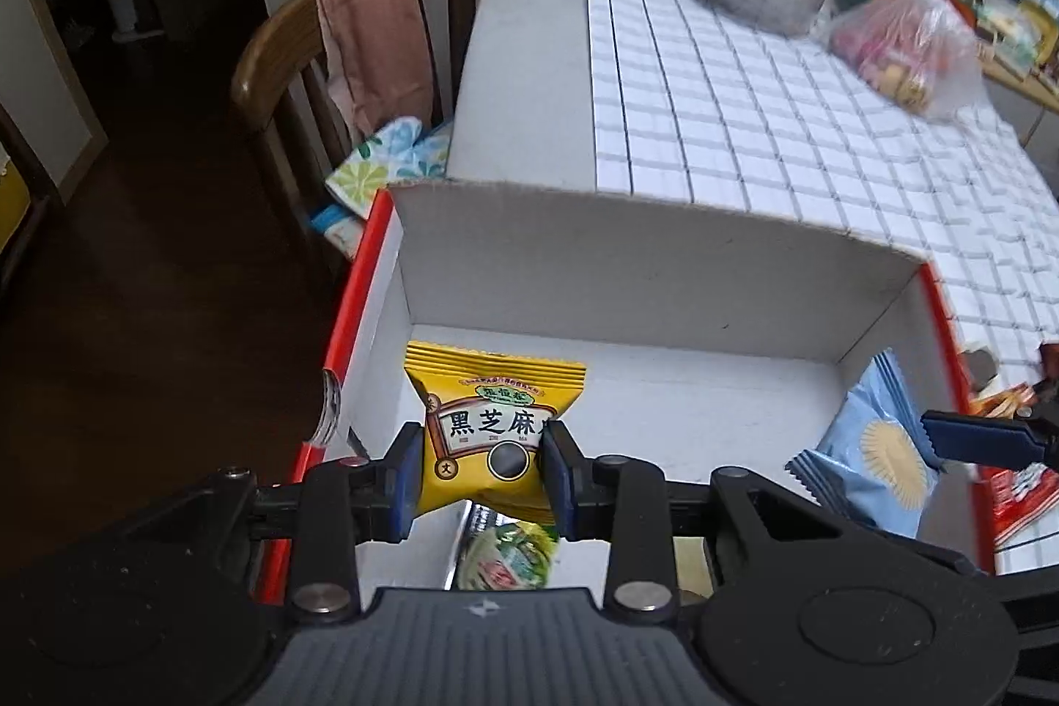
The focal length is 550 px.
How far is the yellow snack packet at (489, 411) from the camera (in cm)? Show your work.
True size ≈ 4.1 cm
Edges: (477, 500), (497, 353)
Apparent size = sqrt((497 - 477)^2 + (500 - 353)^2) = 148 px
Depth = focal length * true size / apparent size = 550 * 4.1 / 148 = 15.2 cm
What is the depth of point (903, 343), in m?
0.227
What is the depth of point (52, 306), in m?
1.204
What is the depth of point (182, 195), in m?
1.440
